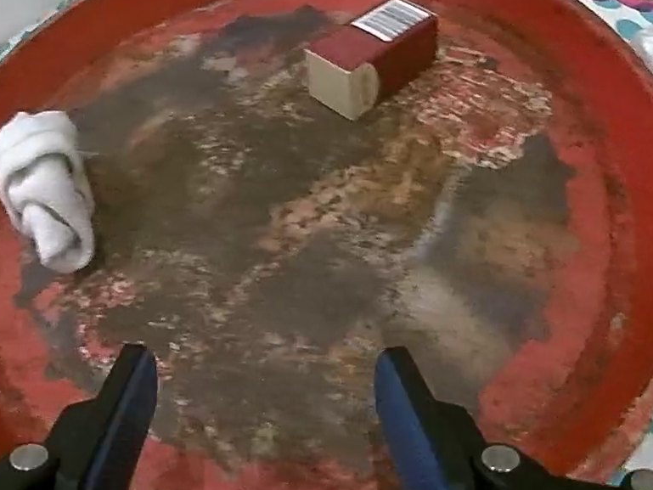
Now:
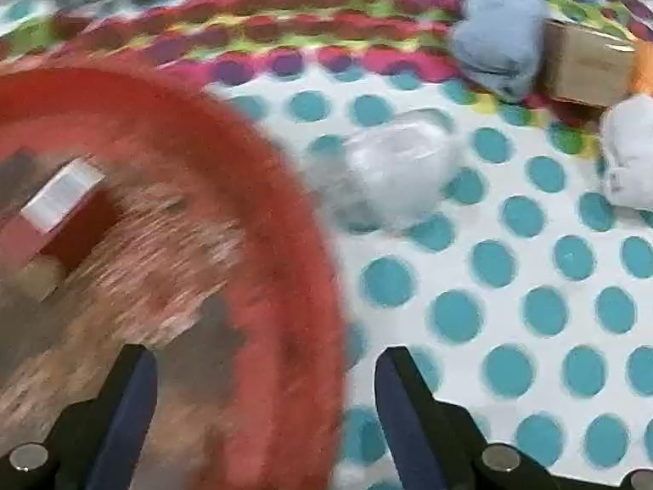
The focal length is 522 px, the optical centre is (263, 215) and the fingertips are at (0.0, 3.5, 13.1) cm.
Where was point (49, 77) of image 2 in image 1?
out of view
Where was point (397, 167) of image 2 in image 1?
out of view
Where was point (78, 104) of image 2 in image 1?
out of view
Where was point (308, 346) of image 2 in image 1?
[635, 183]
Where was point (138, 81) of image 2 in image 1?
out of view
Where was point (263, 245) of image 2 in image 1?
[573, 105]
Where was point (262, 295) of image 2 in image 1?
[581, 141]
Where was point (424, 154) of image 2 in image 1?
out of view
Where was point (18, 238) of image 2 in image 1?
[352, 42]
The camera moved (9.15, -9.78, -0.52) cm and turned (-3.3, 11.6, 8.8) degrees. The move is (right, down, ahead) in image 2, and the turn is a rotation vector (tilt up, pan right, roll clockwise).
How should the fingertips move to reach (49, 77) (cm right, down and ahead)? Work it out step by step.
In image 1: out of view, so can't triangulate
Estimated depth ≈ 27.2 cm
Right of the camera ≈ -12.2 cm
Down from the camera ≈ -7.9 cm
Offset = (right, down, depth) − fingertips = (-12.2, -7.9, 27.2) − (0.0, 3.5, 13.1) = (-12.2, -11.4, 14.1) cm
If I closed now, would that point be between the fingertips? no
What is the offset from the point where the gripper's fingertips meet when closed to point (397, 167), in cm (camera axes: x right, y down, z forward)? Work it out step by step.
In image 1: out of view, so can't triangulate
Estimated depth ≈ 22.1 cm
Right of the camera = (x − centre x) × depth ÷ focal length = (397 − 263) × 22.1 ÷ 522 = 5.7 cm
Down from the camera = (y − centre y) × depth ÷ focal length = (167 − 215) × 22.1 ÷ 522 = -2.0 cm
Offset = (right, down, depth) − fingertips = (5.7, -2.0, 22.1) − (0.0, 3.5, 13.1) = (5.7, -5.5, 9.0) cm
If I closed now, would that point be between the fingertips? no
